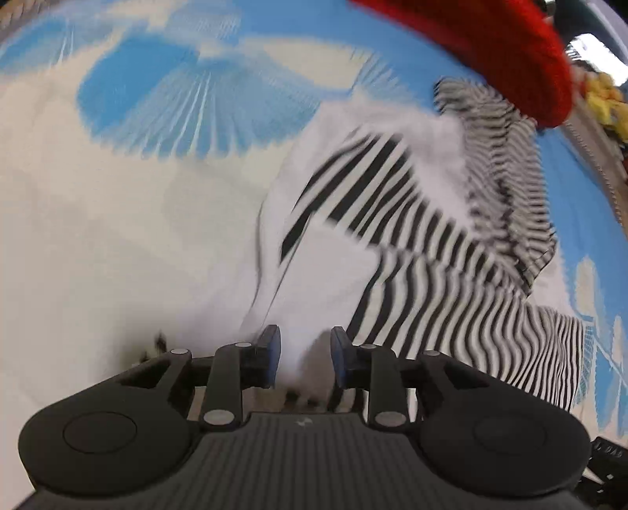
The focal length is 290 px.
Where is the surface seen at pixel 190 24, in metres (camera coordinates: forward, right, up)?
(0.255, -0.145, 0.299)

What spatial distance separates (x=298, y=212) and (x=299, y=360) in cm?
10.2

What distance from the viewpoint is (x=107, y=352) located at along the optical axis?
0.459 ft

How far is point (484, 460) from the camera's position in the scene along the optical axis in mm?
41

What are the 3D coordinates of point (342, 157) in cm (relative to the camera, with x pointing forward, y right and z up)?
(23.6, 3.0, 8.9)

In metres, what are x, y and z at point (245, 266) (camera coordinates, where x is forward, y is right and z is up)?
(0.184, -0.039, -0.003)

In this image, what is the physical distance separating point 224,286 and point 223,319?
0.068 ft

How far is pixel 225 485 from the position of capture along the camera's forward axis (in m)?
0.039

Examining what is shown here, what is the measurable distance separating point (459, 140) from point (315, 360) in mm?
260

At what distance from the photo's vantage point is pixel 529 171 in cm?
33.9

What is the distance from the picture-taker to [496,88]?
1.544ft

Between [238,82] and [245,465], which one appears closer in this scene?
[245,465]

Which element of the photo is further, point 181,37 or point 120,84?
point 181,37

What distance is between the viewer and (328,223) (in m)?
0.214

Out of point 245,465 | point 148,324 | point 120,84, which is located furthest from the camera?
point 120,84

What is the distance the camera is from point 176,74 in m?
0.219

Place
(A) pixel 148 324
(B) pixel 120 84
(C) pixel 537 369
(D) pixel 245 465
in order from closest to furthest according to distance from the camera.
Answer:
(D) pixel 245 465
(A) pixel 148 324
(B) pixel 120 84
(C) pixel 537 369

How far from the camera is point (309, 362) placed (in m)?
0.177

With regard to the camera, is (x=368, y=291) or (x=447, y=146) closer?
(x=368, y=291)

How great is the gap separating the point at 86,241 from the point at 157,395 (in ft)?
0.491

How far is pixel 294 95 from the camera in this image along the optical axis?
9.81 inches

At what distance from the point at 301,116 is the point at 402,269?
0.161m

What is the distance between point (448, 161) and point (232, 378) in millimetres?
285
